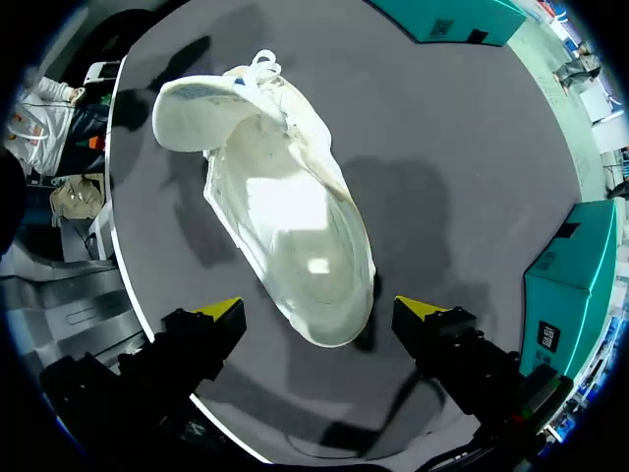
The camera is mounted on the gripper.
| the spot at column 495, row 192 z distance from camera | 7.9 inches |
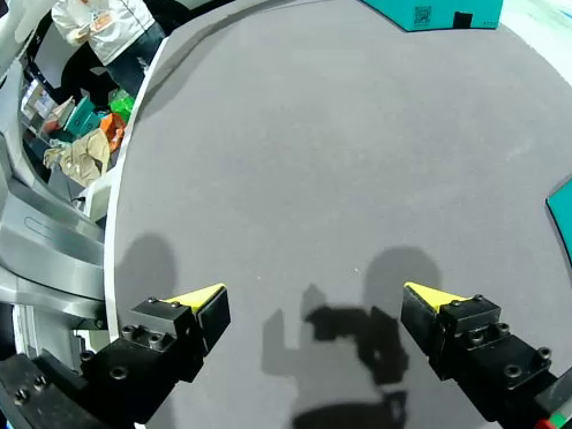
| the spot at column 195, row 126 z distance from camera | 14.7 inches |
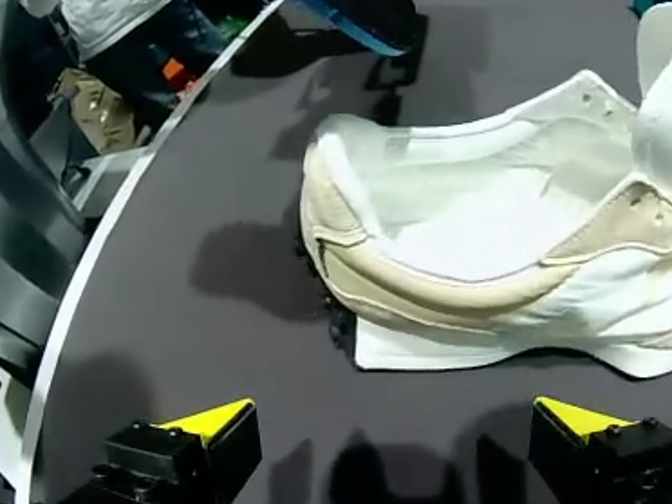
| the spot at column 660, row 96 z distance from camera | 2.8 inches |
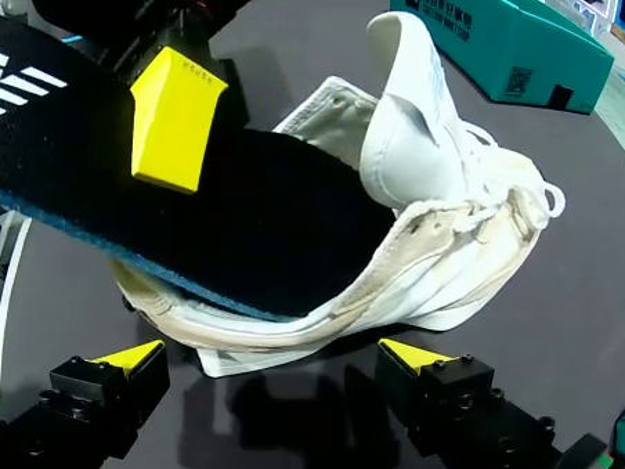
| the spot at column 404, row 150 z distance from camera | 3.2 inches |
